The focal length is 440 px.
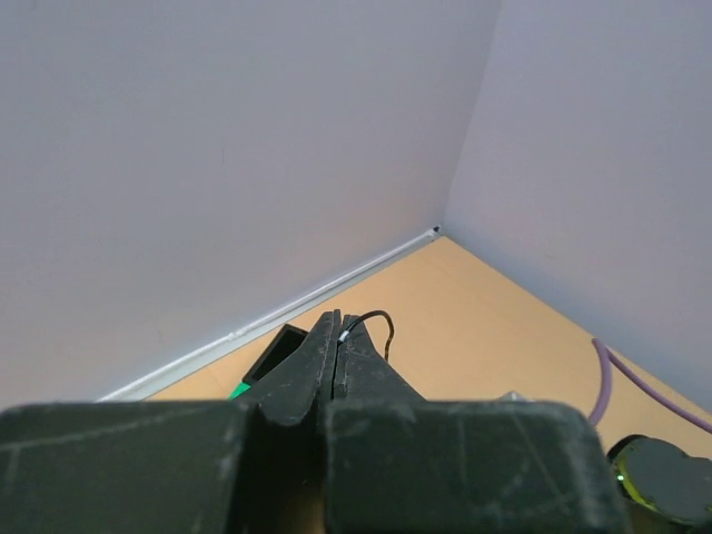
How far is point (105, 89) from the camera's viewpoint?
40.4cm

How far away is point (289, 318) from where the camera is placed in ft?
2.59

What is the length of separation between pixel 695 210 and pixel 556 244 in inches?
9.17

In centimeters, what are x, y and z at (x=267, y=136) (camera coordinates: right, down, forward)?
(-11.9, -17.8, 56.4)

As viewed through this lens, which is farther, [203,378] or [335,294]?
[335,294]

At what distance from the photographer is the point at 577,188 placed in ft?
2.54

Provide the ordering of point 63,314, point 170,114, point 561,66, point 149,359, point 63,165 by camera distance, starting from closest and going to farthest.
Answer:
point 63,165 < point 170,114 < point 63,314 < point 149,359 < point 561,66

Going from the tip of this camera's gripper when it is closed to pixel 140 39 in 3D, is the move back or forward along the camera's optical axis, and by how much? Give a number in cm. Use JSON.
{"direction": "forward", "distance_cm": 25.0}

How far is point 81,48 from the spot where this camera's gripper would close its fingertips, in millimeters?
387

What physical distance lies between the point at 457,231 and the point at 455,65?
1.291ft

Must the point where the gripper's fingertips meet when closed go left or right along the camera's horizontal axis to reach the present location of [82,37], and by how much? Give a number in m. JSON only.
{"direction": "left", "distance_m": 0.231}

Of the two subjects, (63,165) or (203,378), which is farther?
(203,378)

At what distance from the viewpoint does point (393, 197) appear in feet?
2.79

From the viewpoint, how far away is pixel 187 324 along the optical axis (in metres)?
0.67

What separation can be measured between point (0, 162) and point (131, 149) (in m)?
0.11

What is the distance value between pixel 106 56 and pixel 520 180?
716 millimetres

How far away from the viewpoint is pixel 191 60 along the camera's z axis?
1.450 ft

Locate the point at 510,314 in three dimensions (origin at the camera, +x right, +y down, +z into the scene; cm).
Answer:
(29.6, 8.0, 85.3)

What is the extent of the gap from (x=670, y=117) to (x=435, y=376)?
528 mm

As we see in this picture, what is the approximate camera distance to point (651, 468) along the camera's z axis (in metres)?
0.30

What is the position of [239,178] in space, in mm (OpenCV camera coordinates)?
(-158, -125, 573)

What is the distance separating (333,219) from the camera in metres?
0.76

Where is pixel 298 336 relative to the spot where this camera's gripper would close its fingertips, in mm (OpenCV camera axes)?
(-87, 81, 522)

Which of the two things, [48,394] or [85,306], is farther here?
[48,394]

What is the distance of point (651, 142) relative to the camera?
663 millimetres

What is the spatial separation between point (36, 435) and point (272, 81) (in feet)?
1.81

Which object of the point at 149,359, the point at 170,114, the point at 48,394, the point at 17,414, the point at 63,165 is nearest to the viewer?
the point at 17,414
